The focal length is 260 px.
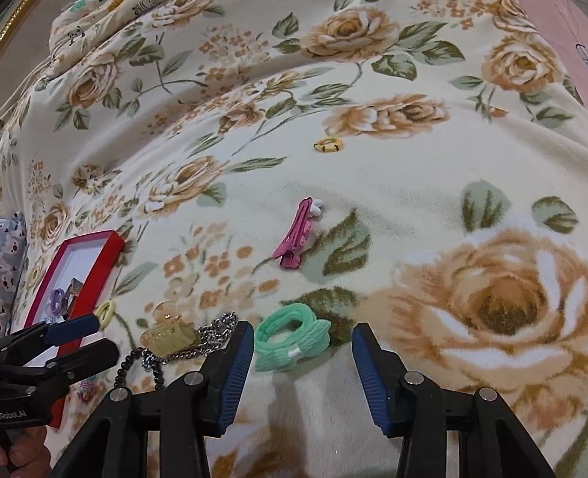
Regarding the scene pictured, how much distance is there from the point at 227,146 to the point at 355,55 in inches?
11.50

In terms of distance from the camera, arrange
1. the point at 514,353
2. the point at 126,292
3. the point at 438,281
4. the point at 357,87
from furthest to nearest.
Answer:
the point at 357,87 > the point at 126,292 > the point at 438,281 > the point at 514,353

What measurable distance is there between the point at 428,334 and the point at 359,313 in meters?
0.040

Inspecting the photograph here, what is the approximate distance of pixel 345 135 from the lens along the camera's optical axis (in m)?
0.262

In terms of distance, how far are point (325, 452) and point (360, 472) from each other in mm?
20

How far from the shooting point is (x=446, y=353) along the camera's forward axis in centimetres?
10.2

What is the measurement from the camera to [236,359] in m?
0.089

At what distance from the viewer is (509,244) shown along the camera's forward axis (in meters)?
0.125

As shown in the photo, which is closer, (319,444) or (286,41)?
(319,444)

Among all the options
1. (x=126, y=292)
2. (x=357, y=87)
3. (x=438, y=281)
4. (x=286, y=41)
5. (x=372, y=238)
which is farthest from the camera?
(x=286, y=41)

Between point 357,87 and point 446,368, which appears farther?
point 357,87

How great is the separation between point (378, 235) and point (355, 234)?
16 mm

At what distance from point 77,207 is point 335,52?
2.152 feet

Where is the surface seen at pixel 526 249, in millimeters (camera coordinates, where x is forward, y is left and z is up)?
(117, -145, -3)

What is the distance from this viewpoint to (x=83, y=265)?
31.4 cm

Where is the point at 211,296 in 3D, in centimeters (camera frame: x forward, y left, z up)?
(18.9, 6.3, -4.3)

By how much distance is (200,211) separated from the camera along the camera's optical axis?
0.261 m

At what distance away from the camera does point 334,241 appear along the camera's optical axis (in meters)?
0.180

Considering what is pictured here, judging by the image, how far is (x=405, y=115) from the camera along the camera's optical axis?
9.95 inches

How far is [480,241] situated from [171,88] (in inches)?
21.82

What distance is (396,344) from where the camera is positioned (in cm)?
11.5

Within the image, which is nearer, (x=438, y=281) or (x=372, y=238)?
(x=438, y=281)

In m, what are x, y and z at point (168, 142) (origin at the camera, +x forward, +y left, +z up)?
(0.432, 0.236, 0.185)
